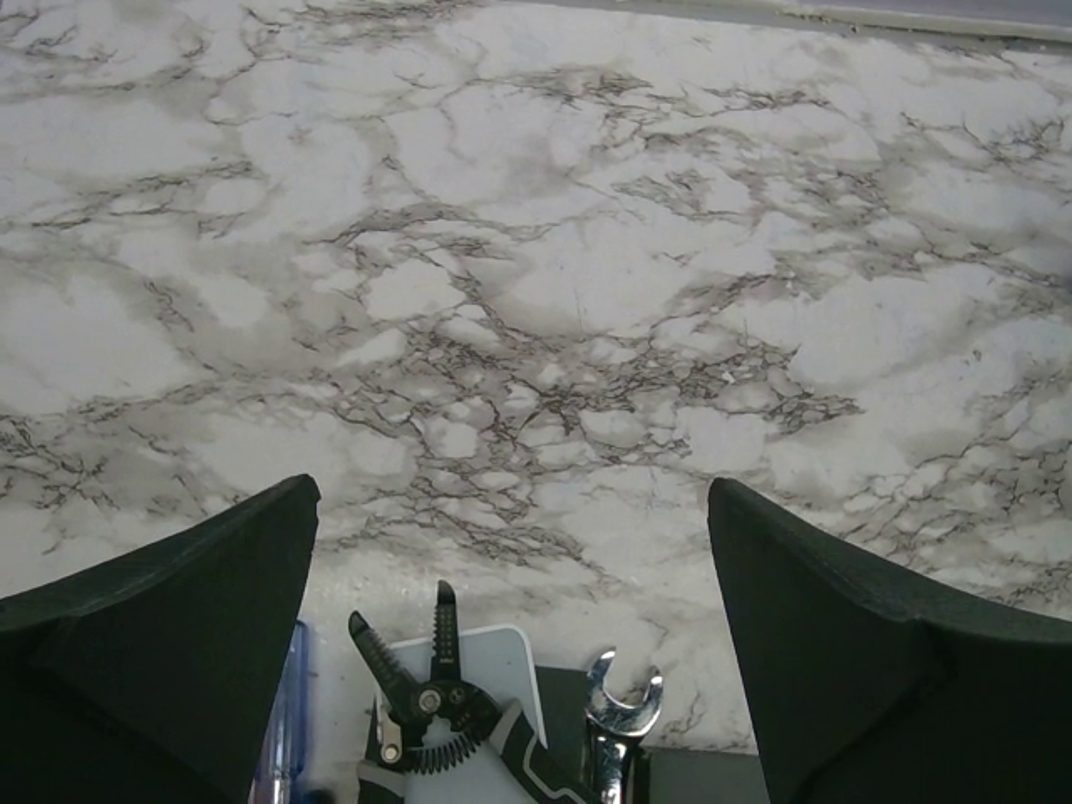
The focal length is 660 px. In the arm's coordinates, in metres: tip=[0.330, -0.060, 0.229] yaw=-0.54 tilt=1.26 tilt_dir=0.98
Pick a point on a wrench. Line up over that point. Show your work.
Wrench: at (620, 724)
Where the gripper would land: (469, 595)
Gap right in the picture ≈ 0.076 m
Gap up in the picture ≈ -0.061 m
Picture right, in the arm's axes = (cos(yaw), sin(yaw)) = (cos(-0.54), sin(-0.54)) = (0.858, -0.514)
Picture up, in the arm's axes = (-sin(yaw), cos(yaw)) = (0.514, 0.858)
Move = gap right × picture right + gap up × picture up = 0.076 × (0.858, -0.514) + (-0.061) × (0.514, 0.858) = (0.034, -0.091) m
Target = tip + move = (0.330, -0.060) + (0.034, -0.091) = (0.364, -0.151) m
Distance to move = √(0.034² + (-0.091)²) = 0.097 m
Lined up before moving (within 0.02 m)? 0.097 ≥ 0.02, so no
